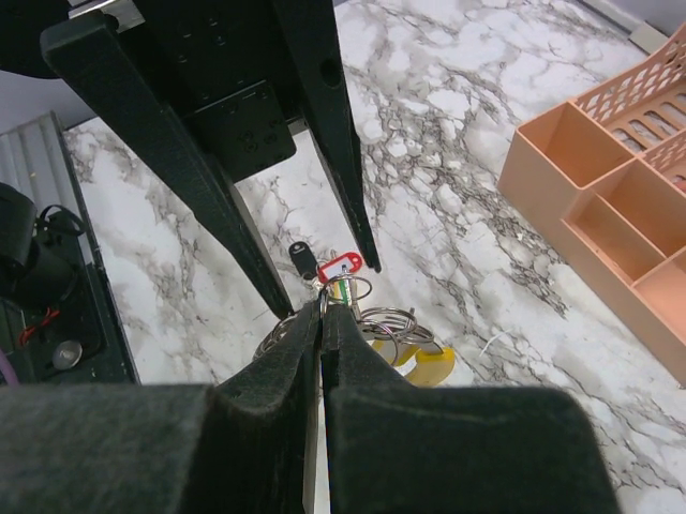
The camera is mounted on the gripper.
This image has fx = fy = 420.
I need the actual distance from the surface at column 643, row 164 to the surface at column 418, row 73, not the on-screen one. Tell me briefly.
Around 30 cm, point to point.
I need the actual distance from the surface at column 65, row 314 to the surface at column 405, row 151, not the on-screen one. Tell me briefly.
Around 41 cm, point to point.
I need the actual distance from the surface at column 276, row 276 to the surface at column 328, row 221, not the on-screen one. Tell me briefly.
Around 29 cm, point to point.
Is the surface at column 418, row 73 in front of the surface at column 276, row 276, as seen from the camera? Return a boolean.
false
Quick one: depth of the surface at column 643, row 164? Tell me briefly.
It's 35 cm away.
